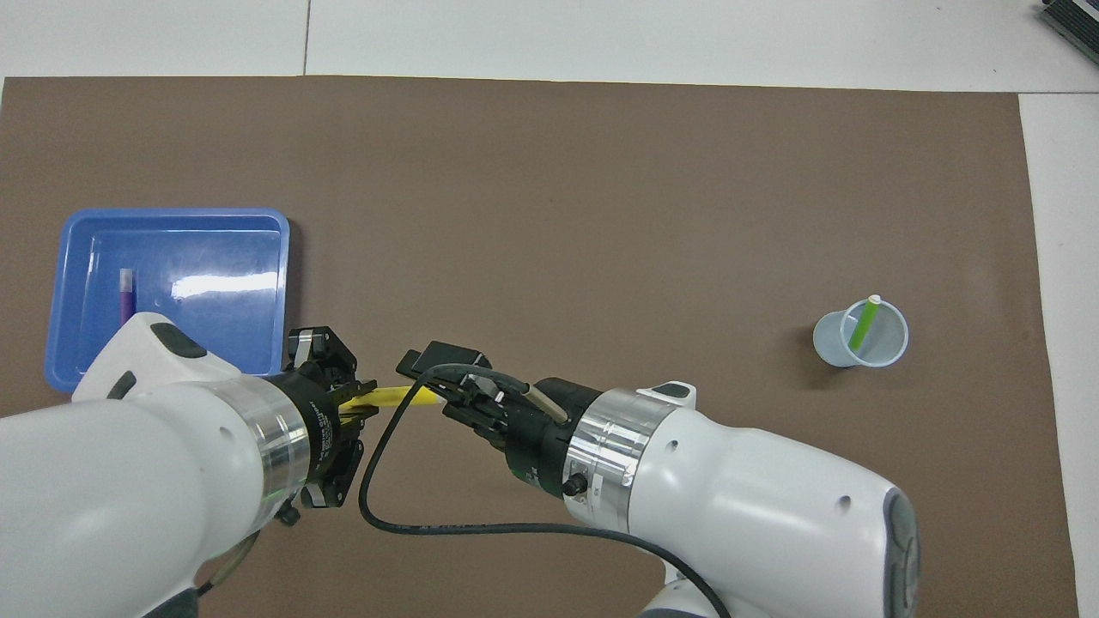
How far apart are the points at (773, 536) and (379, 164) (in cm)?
80.9
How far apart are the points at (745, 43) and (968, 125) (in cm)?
37.3
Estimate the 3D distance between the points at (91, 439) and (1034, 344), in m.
1.122
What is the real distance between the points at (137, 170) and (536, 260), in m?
0.629
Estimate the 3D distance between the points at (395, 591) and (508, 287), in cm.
45.7
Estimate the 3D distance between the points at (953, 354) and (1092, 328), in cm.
21.6
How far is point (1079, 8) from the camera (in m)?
0.902
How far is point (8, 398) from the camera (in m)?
0.853
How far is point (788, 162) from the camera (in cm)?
92.5
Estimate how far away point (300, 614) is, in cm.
81.6
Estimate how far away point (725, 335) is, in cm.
88.2
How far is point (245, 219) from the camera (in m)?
0.866
